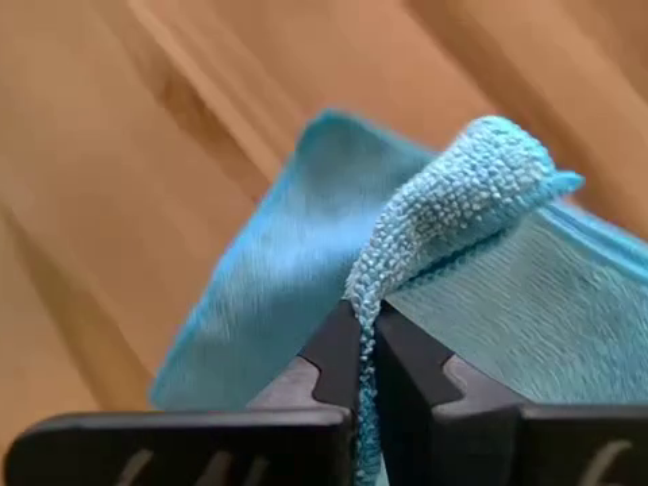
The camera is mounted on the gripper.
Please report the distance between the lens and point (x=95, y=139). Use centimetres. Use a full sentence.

Seen from the camera, point (x=95, y=139) lies at a depth of 18.5 centimetres.

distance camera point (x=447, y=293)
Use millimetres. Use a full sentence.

The distance between the lens and point (x=447, y=293) is 165 millimetres.

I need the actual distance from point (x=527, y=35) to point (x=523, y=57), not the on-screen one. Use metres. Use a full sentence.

Point (x=527, y=35) and point (x=523, y=57) are 0.008 metres apart.

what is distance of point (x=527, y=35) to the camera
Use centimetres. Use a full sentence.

Seen from the camera, point (x=527, y=35) lies at a depth of 16.5 centimetres.

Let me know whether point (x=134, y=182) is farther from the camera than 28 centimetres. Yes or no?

no

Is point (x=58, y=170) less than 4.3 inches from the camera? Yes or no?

no

